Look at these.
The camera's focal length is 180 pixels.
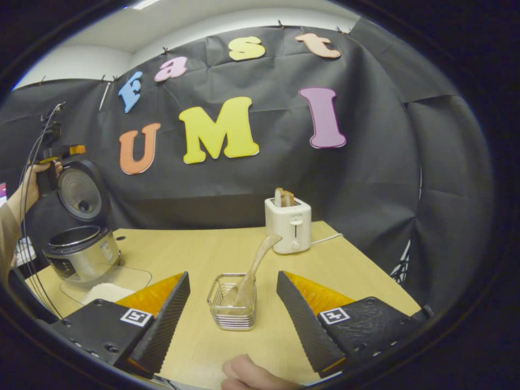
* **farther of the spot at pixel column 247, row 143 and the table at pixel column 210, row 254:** spot at pixel column 247, row 143
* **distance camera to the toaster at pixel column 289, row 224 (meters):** 0.50
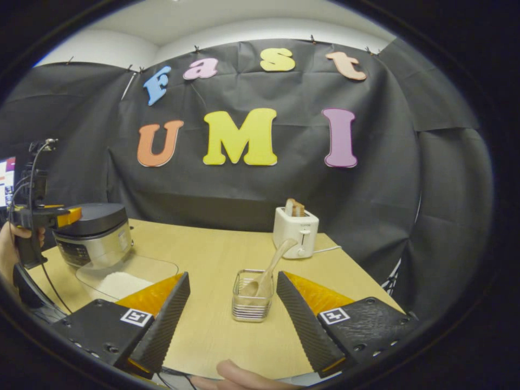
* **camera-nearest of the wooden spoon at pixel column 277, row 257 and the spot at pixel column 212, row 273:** wooden spoon at pixel column 277, row 257
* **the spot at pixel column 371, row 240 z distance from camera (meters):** 0.72
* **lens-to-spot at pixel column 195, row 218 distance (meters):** 0.86
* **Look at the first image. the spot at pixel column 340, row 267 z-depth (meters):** 0.41
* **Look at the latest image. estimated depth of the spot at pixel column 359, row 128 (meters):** 0.69
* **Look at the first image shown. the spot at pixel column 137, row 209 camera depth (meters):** 0.80
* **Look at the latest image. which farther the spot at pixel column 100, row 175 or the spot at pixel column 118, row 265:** spot at pixel column 100, row 175
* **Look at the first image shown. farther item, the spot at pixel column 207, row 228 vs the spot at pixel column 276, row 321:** spot at pixel column 207, row 228
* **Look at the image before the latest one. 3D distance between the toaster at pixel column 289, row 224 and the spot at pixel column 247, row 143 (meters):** 0.43
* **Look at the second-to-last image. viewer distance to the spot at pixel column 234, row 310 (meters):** 0.22
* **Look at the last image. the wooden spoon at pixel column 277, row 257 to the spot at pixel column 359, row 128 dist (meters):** 0.76
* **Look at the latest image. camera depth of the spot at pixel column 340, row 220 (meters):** 0.79
